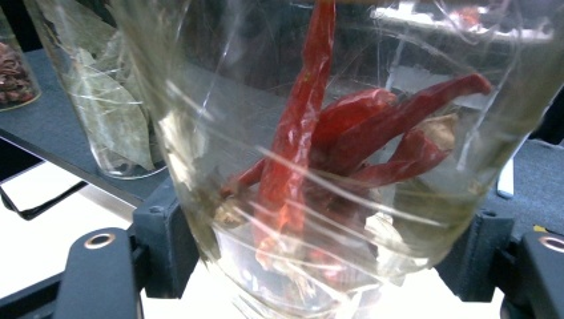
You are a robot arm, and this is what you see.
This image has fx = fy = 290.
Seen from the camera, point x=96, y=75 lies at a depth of 0.182 m.
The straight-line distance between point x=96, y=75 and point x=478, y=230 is 0.212 m.
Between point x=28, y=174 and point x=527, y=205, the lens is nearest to point x=28, y=174.
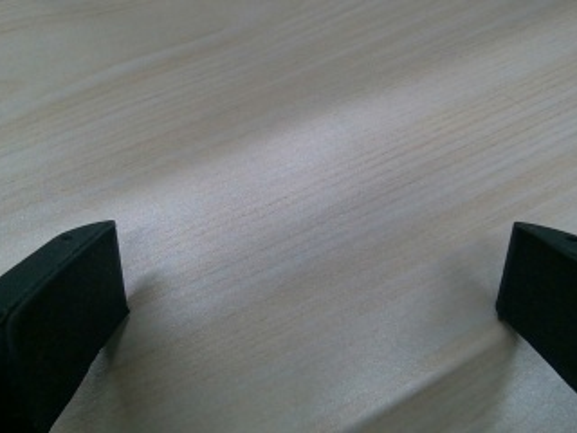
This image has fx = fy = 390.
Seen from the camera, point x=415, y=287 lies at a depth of 0.103 m.
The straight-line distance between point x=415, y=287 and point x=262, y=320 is 0.041 m.
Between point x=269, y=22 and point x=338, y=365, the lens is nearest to point x=338, y=365.
